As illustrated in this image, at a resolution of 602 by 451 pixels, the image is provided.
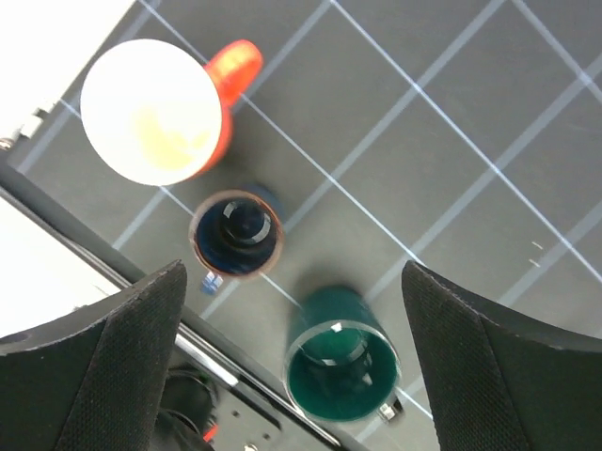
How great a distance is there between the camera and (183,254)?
344 millimetres

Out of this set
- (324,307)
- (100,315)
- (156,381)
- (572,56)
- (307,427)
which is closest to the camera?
(100,315)

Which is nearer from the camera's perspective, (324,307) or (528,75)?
(324,307)

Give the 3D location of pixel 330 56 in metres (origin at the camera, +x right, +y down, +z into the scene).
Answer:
(0.025, -0.149, 0.320)

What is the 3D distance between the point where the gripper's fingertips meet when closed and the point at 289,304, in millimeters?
215

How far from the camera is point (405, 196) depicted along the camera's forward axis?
1.121 feet

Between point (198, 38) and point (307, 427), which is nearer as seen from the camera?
point (198, 38)

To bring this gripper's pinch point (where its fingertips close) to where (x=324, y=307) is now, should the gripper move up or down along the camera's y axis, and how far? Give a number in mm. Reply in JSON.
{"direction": "down", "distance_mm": 48}

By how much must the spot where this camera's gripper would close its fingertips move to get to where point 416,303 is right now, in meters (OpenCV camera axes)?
(0.045, 0.009, -0.015)

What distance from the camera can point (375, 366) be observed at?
307 mm

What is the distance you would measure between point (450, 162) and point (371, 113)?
8.6 centimetres

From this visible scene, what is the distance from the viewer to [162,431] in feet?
0.81

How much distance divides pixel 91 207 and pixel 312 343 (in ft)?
0.79

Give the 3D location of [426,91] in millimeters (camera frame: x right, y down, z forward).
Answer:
(111, -121, 327)

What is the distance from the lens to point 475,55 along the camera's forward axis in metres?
0.32

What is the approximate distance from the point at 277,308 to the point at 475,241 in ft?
0.66

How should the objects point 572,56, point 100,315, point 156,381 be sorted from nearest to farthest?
1. point 100,315
2. point 156,381
3. point 572,56

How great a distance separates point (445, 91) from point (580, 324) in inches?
10.67

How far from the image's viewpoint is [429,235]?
0.35 m

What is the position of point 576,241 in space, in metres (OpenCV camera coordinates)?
(0.265, 0.013, 0.353)

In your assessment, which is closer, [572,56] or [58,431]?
[58,431]

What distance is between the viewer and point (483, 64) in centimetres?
32.4

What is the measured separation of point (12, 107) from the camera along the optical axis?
1.096 ft

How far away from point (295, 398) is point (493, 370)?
0.23 meters

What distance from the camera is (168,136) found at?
0.744 ft

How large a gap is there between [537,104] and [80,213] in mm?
427

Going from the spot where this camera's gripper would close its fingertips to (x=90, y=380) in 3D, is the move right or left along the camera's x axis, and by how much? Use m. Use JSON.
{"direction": "left", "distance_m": 0.044}
